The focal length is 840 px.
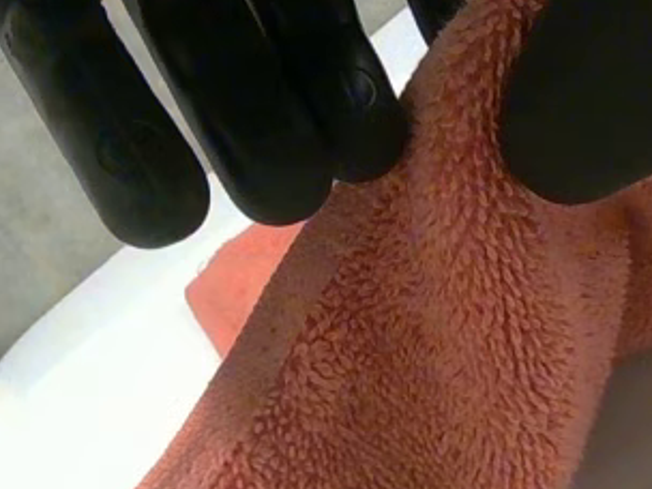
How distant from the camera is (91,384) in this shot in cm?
47.6

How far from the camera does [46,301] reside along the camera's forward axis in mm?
692

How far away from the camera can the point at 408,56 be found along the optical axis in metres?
0.556

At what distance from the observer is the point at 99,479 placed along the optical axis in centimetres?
37.1

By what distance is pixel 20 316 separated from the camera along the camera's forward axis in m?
0.693

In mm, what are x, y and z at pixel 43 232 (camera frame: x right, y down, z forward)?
(-222, -10, 677)

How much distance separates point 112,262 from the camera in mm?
671

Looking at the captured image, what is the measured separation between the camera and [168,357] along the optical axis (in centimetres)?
42.9

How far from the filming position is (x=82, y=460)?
401 mm

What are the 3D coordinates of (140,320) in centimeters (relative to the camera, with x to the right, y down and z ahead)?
(-10.9, 4.5, 50.4)

